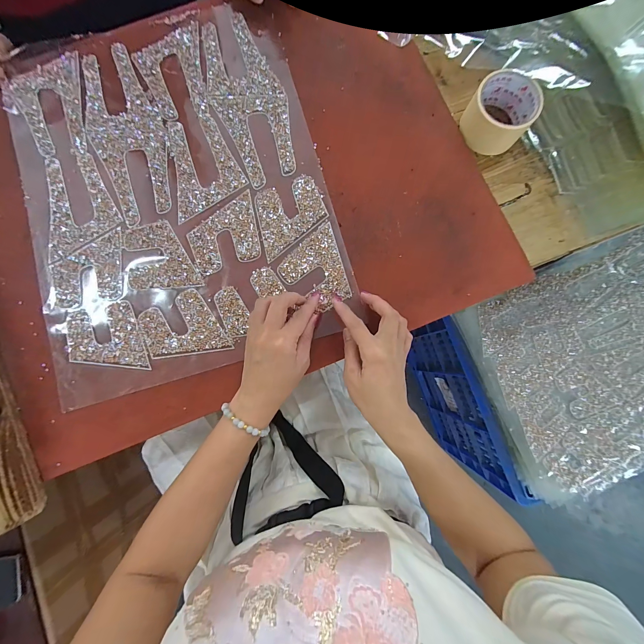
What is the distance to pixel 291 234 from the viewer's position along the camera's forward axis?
39.3cm

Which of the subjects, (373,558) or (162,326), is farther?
(162,326)

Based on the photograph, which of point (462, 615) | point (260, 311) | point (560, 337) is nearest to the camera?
point (462, 615)

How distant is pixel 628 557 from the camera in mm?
1004

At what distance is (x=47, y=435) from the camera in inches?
14.30

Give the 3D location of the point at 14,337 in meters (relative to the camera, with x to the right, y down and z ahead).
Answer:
(-0.412, 0.021, 0.376)

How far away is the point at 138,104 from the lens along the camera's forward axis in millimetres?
414

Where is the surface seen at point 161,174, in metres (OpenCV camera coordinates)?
(-0.230, -0.212, 0.402)

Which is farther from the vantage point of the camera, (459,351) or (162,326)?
(459,351)

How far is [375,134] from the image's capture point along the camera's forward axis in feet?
1.340

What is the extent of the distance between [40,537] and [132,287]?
1.781ft

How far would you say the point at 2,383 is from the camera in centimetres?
36.1

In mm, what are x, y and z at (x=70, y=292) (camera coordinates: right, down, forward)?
(-345, -41, 385)

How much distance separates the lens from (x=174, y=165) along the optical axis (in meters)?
0.404

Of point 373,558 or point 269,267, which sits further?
point 269,267

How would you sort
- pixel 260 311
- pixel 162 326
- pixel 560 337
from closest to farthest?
1. pixel 260 311
2. pixel 162 326
3. pixel 560 337

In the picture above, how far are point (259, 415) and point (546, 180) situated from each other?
51.1 centimetres

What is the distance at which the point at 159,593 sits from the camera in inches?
10.73

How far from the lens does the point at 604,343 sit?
567 millimetres

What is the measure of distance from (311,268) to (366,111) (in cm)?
25.1

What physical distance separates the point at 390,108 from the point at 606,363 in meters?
0.634

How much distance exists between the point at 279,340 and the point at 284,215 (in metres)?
0.191

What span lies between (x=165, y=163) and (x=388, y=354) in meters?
0.409
